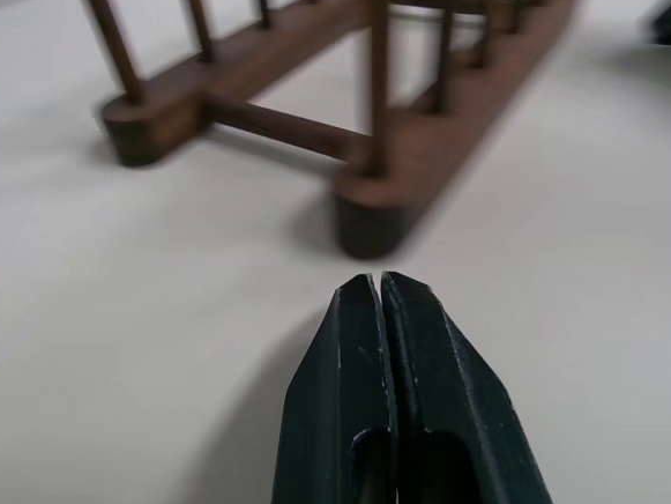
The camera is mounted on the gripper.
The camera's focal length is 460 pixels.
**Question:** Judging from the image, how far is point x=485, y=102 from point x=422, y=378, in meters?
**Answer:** 0.133 metres

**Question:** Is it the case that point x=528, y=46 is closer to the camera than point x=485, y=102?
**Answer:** nope

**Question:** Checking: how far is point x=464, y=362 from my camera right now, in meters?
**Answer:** 0.068 metres

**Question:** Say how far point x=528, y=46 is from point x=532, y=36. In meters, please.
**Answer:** 0.011 metres

